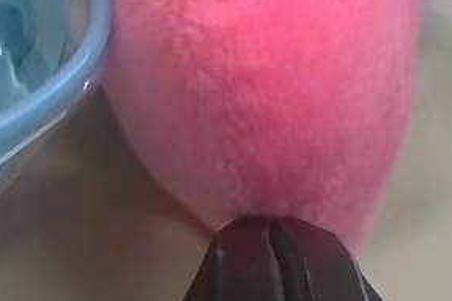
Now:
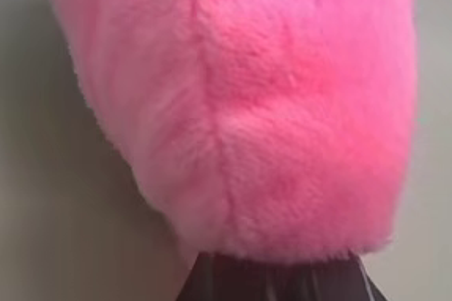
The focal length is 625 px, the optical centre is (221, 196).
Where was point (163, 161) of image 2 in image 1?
moved
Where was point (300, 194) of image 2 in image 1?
moved
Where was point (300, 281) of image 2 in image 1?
on the gripper
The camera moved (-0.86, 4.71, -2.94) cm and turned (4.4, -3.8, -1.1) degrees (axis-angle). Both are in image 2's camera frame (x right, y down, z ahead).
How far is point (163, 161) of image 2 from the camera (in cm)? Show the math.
In image 1: it moved, so can't triangulate
Depth ≈ 7.1 cm
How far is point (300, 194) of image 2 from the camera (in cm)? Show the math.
In image 1: it moved, so can't triangulate
Depth ≈ 6.7 cm
